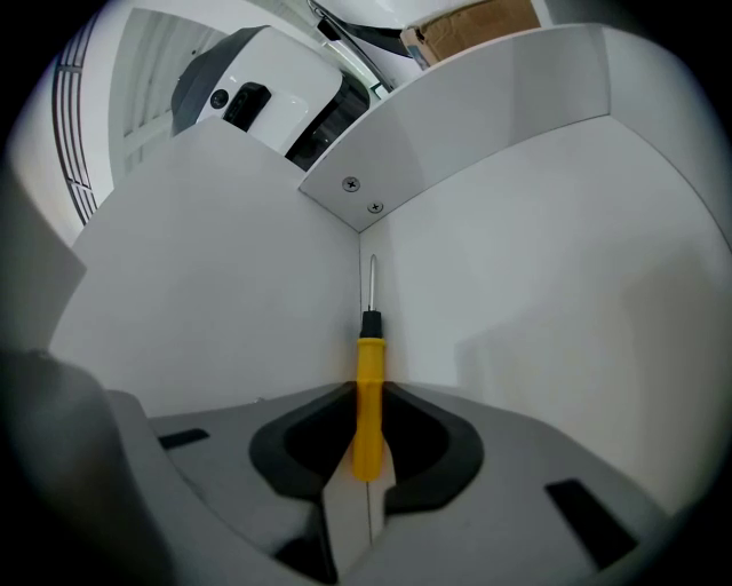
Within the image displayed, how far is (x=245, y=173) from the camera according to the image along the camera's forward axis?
0.330 ft

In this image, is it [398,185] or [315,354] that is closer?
[315,354]

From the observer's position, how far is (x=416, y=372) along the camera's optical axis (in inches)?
4.10

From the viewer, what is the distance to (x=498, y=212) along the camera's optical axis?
0.300 feet

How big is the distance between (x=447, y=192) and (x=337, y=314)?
0.432 feet

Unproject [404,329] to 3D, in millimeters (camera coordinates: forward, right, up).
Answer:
(117, 24, -22)

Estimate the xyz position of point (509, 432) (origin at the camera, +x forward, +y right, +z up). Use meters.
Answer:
(0.061, 0.072, -0.070)

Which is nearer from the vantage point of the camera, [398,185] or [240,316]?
[240,316]

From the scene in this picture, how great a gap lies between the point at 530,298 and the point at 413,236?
0.306ft

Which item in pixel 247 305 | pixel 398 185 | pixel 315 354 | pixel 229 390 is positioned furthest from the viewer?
pixel 398 185

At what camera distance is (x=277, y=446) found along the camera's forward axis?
46 millimetres

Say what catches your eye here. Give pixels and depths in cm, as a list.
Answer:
- yellow handle (367, 367): 11.3 cm

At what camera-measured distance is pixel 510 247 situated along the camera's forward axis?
0.271 ft

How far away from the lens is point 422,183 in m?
0.13

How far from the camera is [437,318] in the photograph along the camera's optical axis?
10.3 cm

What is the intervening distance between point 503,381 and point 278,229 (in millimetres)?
167

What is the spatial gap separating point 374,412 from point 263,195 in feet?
0.57

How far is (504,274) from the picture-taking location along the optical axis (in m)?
0.08
